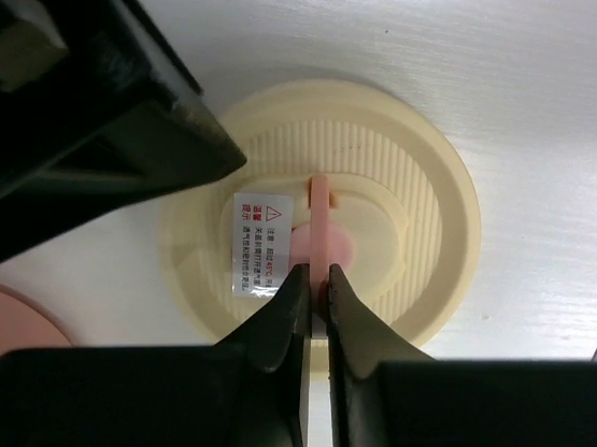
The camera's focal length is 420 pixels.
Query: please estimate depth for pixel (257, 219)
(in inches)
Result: 5.8
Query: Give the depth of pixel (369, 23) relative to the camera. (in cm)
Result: 13.9
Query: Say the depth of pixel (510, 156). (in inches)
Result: 6.1
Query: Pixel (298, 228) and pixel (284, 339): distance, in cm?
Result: 6.8
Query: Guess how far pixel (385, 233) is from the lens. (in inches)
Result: 5.9
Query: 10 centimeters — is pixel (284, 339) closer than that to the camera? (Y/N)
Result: Y
